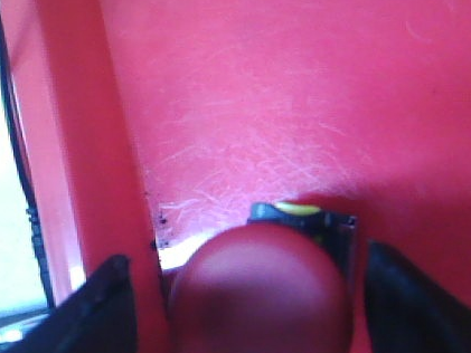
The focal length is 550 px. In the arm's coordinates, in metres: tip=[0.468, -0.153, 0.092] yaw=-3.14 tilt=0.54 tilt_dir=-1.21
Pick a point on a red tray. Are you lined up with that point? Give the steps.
Red tray: at (383, 55)
Where the gripper would land: (258, 293)
Offset right in the image ≈ 0.030 m
Offset up in the image ≈ 0.071 m
Image right, in the arm's axes = (cos(yaw), sin(yaw)) = (cos(-3.14), sin(-3.14)) = (-1.000, -0.002)
Image up, in the arm's axes = (-sin(yaw), cos(yaw)) = (0.002, -1.000)
Move = offset right * image right + offset up * image up = 0.030 * (-1.000, -0.002) + 0.071 * (0.002, -1.000) = (-0.030, -0.071) m
Goal = tip + move = (0.468, -0.153) + (-0.030, -0.071) = (0.438, -0.224) m
Distance to move = sqrt((-0.030)^2 + (-0.071)^2) = 0.077 m
Lined up (within 0.02 m)? 0.077 >= 0.02, so no
